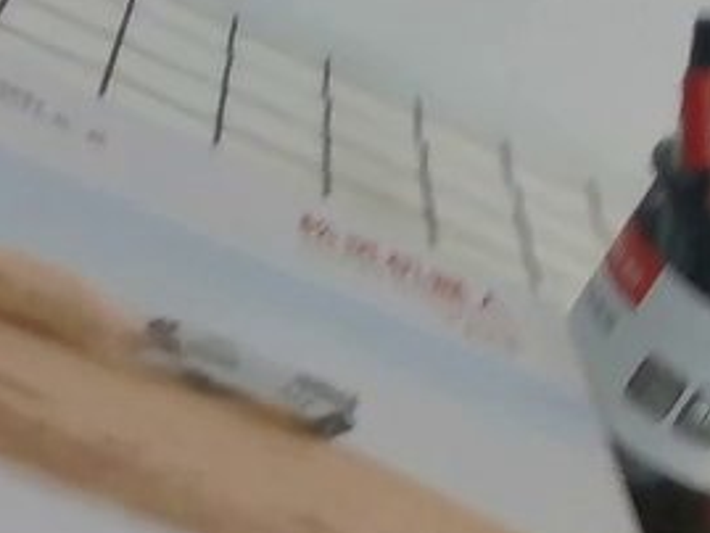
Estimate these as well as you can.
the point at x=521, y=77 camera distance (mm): 785
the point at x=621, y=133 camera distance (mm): 798
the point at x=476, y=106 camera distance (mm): 790
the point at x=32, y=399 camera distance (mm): 298
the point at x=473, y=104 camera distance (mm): 790
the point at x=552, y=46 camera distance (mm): 778
